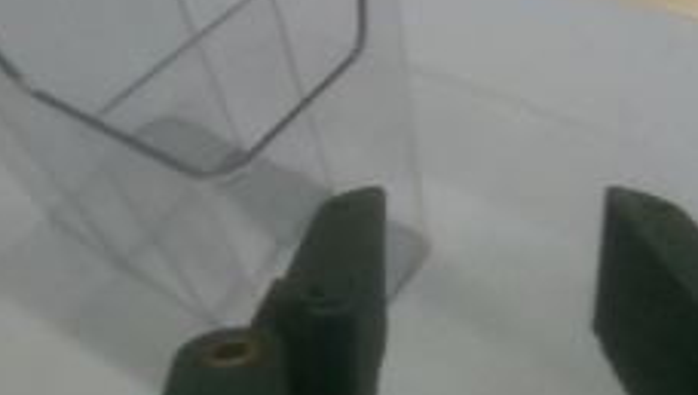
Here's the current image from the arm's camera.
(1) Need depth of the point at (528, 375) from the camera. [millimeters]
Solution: 179 millimeters from the camera.
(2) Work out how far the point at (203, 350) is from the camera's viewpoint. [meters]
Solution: Maybe 0.072 meters.
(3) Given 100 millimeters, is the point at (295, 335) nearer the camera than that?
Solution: Yes
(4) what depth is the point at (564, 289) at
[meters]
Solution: About 0.194 meters from the camera.
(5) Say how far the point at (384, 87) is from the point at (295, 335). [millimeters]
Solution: Close to 89 millimeters.
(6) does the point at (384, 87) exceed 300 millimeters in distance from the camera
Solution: No
